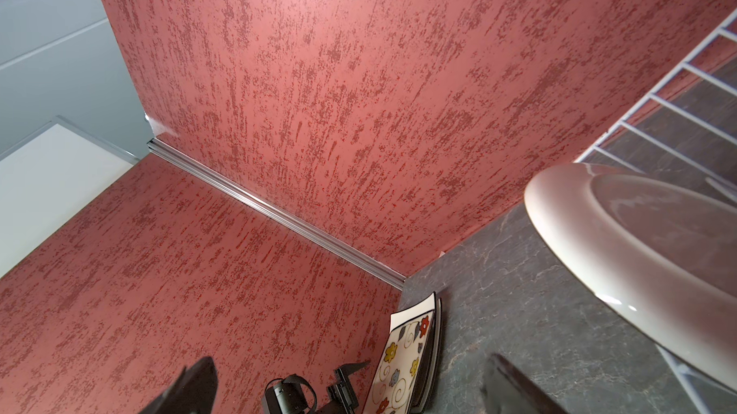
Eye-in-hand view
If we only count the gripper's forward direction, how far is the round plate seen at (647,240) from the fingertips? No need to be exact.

Looks like 0.07 m.

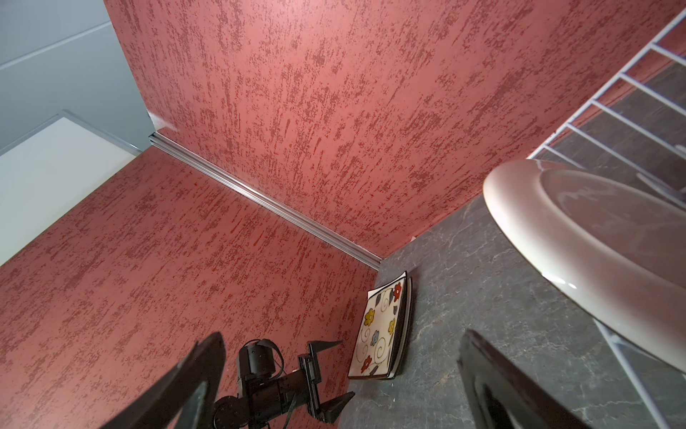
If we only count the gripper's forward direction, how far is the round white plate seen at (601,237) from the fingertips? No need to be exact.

Looks like 0.07 m.

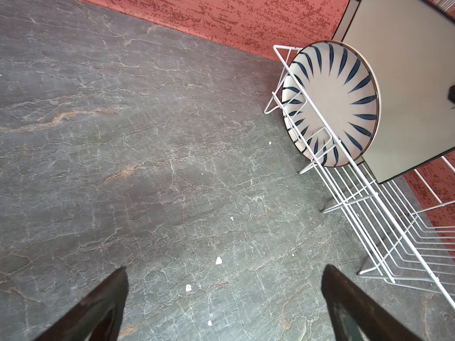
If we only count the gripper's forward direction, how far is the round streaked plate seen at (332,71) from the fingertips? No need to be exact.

Looks like 0.28 m.

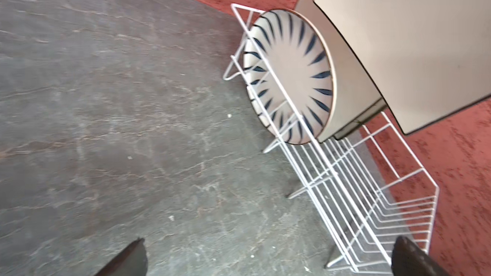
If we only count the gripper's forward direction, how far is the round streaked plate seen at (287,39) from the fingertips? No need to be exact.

Looks like 0.32 m.

